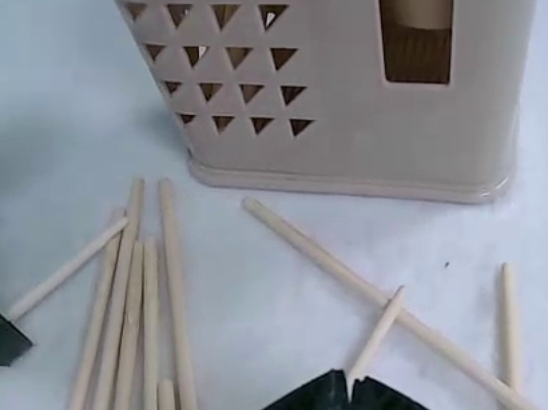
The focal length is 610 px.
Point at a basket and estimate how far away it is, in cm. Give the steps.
Location: (330, 90)
Endpoints: (162, 93), (520, 93)
Apparent size = 520 - 162 = 358 px
True size ~ 13.5 cm
Distance = focal length * true size / apparent size = 610 * 13.5 / 358 = 23.0 cm
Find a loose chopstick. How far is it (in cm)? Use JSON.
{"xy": [378, 334], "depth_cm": 22.4}
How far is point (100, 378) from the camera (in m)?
0.228
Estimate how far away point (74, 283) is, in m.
0.258
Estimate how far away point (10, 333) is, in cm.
22.2
